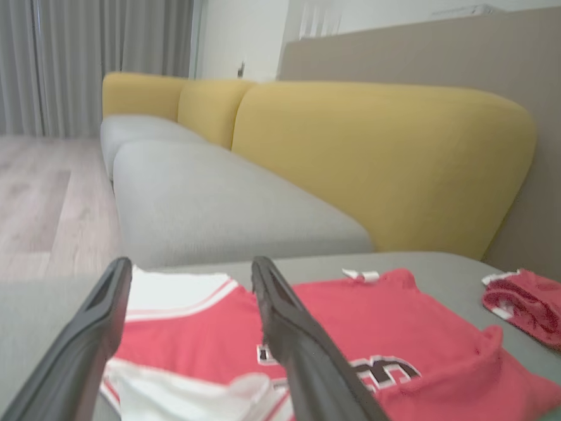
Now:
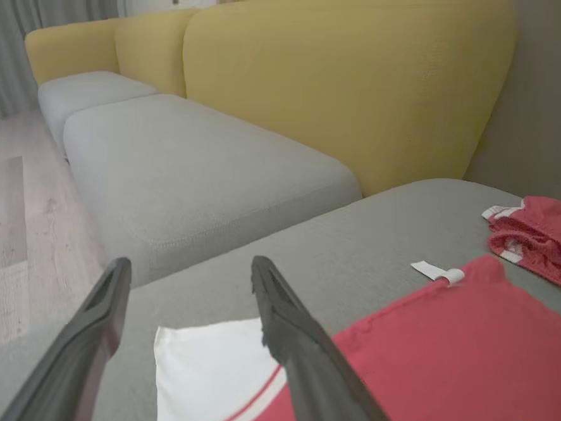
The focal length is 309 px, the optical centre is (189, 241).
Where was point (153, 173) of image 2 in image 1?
[188, 192]
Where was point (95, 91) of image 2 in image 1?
[152, 129]
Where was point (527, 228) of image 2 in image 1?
[520, 290]
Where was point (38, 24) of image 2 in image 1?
[118, 70]
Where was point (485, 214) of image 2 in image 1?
[485, 280]
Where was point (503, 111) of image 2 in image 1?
[519, 211]
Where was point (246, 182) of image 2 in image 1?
[269, 217]
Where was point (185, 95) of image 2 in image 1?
[230, 148]
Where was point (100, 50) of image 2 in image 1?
[165, 101]
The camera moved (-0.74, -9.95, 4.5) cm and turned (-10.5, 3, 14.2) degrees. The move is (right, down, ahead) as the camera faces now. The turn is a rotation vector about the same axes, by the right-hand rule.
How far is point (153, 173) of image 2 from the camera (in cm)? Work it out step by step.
Match in image 1: (188, 192)
Lens distortion: small
Corrected for the turn = (188, 192) rotated by (10.5, -3, -14.2) degrees = (152, 136)
Shift in y = 136 - 173 = -37 px
Pixels from centre = 136 - 241 = -105 px
Depth = (focal length * move down - pixels from centre * move ahead) / shift = (309 * (-9.95) - (-105) * 4.5) / (-37) = (-3074.55 - (-472.5)) / (-37) = -2602.05 / (-37) = 70.3 cm
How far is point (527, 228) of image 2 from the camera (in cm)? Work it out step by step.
Match in image 1: (520, 290)
Lens distortion: too large to triangulate
Depth by eye ~ 36.6 cm
